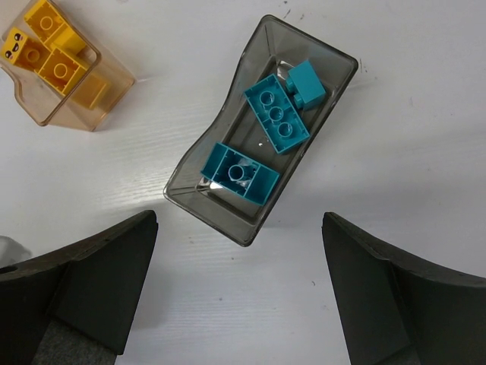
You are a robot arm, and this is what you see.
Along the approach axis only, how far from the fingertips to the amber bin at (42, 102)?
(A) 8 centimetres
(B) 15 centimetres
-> B
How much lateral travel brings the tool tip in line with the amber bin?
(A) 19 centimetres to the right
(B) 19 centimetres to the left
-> B
